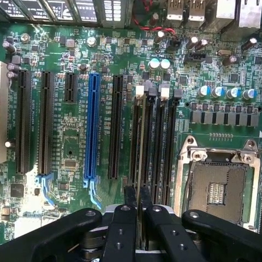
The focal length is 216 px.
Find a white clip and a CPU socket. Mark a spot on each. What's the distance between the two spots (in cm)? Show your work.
White clip: at (140, 91), depth ~ 17.2 cm
CPU socket: at (217, 191), depth ~ 19.4 cm
Offset in the image plane ~ 11.2 cm
Depth offset = 19.4 - 17.2 = 2.2 cm
Total distance = sqrt(offset in the image plane**2 + depth offset**2) = sqrt(11.2**2 + 2.2**2) = 11.4 cm
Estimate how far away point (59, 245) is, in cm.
8.6
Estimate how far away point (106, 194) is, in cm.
19.4
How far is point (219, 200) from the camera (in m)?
0.195
